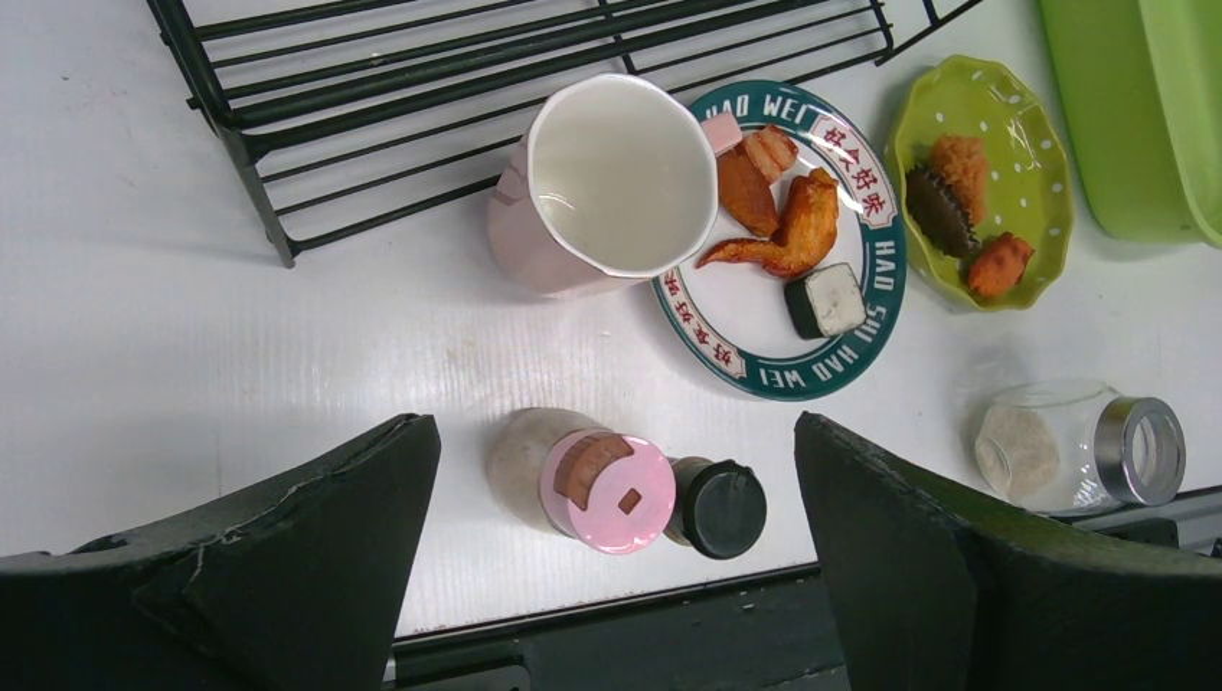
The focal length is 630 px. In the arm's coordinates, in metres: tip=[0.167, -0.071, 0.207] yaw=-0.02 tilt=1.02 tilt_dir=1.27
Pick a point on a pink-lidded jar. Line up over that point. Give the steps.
Pink-lidded jar: pixel (598, 491)
Where the gripper would land: (465, 415)
Error right in the image ~ 0.031 m
Error up in the image ~ -0.026 m
Image right, in the arm's axes = (cos(yaw), sin(yaw)) = (cos(-0.02), sin(-0.02)) = (1.000, -0.020)
Image up, in the arm's axes = (-sin(yaw), cos(yaw)) = (0.020, 1.000)
Move = error right * image right + error up * image up = 0.031 * (1.000, -0.020) + (-0.026) * (0.020, 1.000) = (0.030, -0.027) m
Goal = tip + move = (0.167, -0.071) + (0.030, -0.027) = (0.197, -0.098) m
Length of the move = sqrt(0.030**2 + (-0.027)**2) = 0.040 m
Lined up before the move (within 0.02 m)? 0.040 >= 0.02, so no
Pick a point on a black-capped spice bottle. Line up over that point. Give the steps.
Black-capped spice bottle: pixel (719, 507)
Where the gripper would land: (465, 415)
Error right in the image ~ 0.086 m
Error up in the image ~ -0.036 m
Image right, in the arm's axes = (cos(yaw), sin(yaw)) = (cos(-0.02), sin(-0.02)) = (1.000, -0.020)
Image up, in the arm's axes = (-sin(yaw), cos(yaw)) = (0.020, 1.000)
Move = error right * image right + error up * image up = 0.086 * (1.000, -0.020) + (-0.036) * (0.020, 1.000) = (0.085, -0.038) m
Goal = tip + move = (0.167, -0.071) + (0.085, -0.038) = (0.252, -0.109) m
Length of the move = sqrt(0.085**2 + (-0.038)**2) = 0.093 m
Lined up before the move (within 0.02 m)? 0.093 >= 0.02, so no
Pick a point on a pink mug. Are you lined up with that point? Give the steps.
Pink mug: pixel (605, 179)
Where the gripper would land: (465, 415)
Error right in the image ~ 0.054 m
Error up in the image ~ 0.116 m
Image right, in the arm's axes = (cos(yaw), sin(yaw)) = (cos(-0.02), sin(-0.02)) = (1.000, -0.020)
Image up, in the arm's axes = (-sin(yaw), cos(yaw)) = (0.020, 1.000)
Move = error right * image right + error up * image up = 0.054 * (1.000, -0.020) + 0.116 * (0.020, 1.000) = (0.056, 0.115) m
Goal = tip + move = (0.167, -0.071) + (0.056, 0.115) = (0.223, 0.044) m
Length of the move = sqrt(0.056**2 + 0.115**2) = 0.128 m
Lined up (within 0.02 m)? 0.128 >= 0.02, so no
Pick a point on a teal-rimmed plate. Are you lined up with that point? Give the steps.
Teal-rimmed plate: pixel (778, 311)
Where the gripper would land: (465, 415)
Error right in the image ~ 0.194 m
Error up in the image ~ 0.066 m
Image right, in the arm's axes = (cos(yaw), sin(yaw)) = (cos(-0.02), sin(-0.02)) = (1.000, -0.020)
Image up, in the arm's axes = (-sin(yaw), cos(yaw)) = (0.020, 1.000)
Move = error right * image right + error up * image up = 0.194 * (1.000, -0.020) + 0.066 * (0.020, 1.000) = (0.195, 0.062) m
Goal = tip + move = (0.167, -0.071) + (0.195, 0.062) = (0.362, -0.009) m
Length of the move = sqrt(0.195**2 + 0.062**2) = 0.205 m
Lined up (within 0.02 m)? 0.205 >= 0.02, so no
